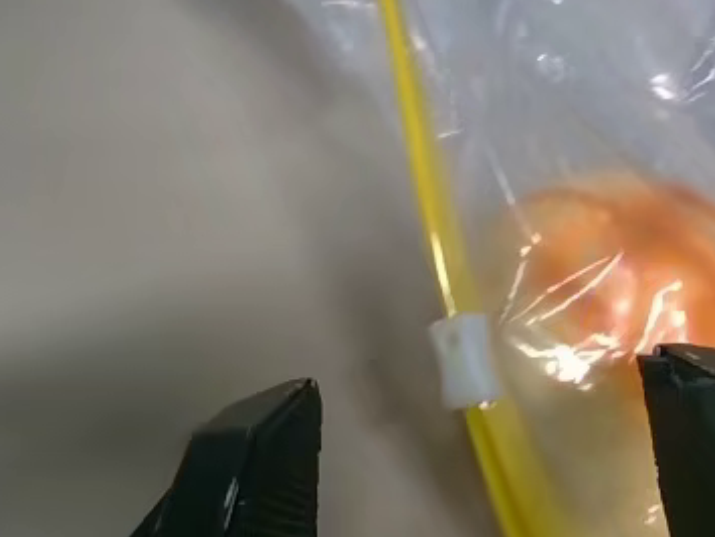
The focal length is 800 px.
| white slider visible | True |
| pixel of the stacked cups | Not in frame |
